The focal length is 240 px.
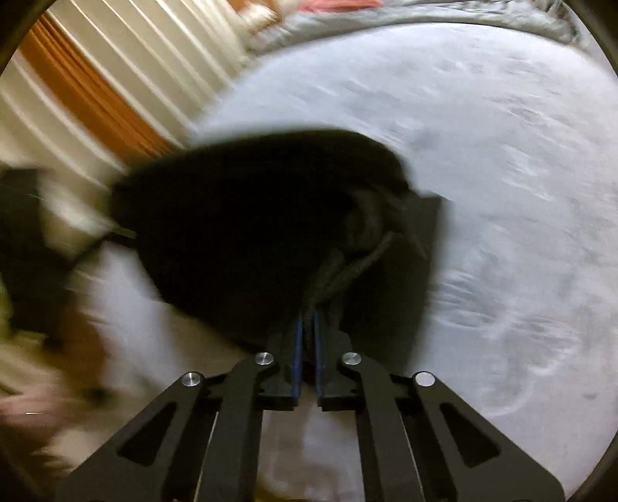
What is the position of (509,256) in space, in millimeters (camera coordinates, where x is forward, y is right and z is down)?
(141, 160, 5)

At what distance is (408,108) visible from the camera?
0.28 m

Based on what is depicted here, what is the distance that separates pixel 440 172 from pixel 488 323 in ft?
0.50

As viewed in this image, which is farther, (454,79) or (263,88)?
(263,88)

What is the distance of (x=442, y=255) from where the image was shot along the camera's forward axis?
16.9 cm

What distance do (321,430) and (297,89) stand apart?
23.67 inches

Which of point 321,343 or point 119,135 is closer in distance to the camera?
point 321,343

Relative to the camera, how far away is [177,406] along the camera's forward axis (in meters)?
0.05

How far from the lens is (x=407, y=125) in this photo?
25.8cm

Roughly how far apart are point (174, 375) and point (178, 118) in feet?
4.82

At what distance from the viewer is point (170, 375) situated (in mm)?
215

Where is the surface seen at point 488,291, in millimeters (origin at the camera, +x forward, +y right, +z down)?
(140, 133, 31)

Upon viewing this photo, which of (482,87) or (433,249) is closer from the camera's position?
(433,249)

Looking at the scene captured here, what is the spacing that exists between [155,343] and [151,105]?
1.39 meters

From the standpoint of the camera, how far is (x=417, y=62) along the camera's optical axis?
0.35 meters

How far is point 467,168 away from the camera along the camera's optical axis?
0.636ft

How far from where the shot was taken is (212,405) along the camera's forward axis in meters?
0.06
